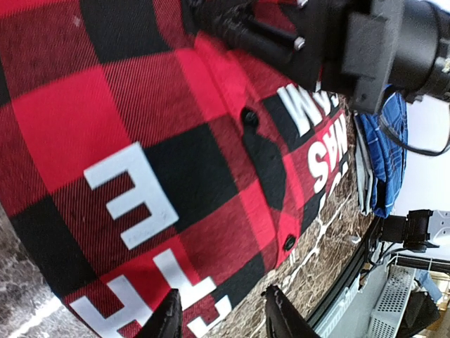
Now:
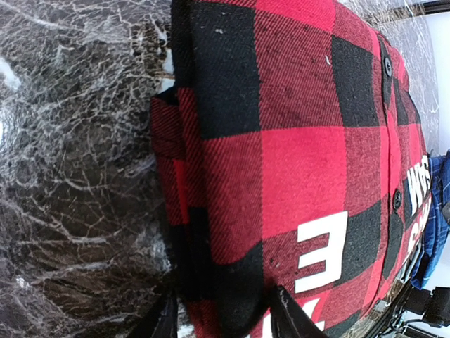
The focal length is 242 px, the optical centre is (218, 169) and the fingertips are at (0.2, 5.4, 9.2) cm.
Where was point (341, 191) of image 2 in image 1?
[117, 125]
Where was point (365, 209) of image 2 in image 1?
[173, 135]
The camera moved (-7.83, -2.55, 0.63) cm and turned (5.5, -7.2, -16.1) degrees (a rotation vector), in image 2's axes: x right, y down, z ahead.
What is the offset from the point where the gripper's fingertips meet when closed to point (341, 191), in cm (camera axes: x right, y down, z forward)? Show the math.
Same point in image 1: (117, 125)
Lens distortion: too large to triangulate
Estimated depth ≈ 8.9 cm
Right of the camera ≈ 5.0 cm
Down from the camera ≈ 0.9 cm
Offset = (right, down, depth) - fingertips = (5.0, 0.9, 8.9) - (0.2, 5.4, 9.2) = (4.8, -4.5, -0.3) cm
Would closing now pinch that exact spot? no
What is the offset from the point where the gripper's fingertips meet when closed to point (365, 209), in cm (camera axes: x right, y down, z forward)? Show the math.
Same point in image 1: (173, 135)
Lens distortion: too large to triangulate
Estimated depth ≈ 10.0 cm
Right of the camera ≈ 7.0 cm
Down from the camera ≈ 1.9 cm
Offset = (right, down, depth) - fingertips = (7.0, 1.9, 10.0) - (0.2, 5.4, 9.2) = (6.8, -3.5, 0.8) cm
Would closing now pinch that exact spot? no
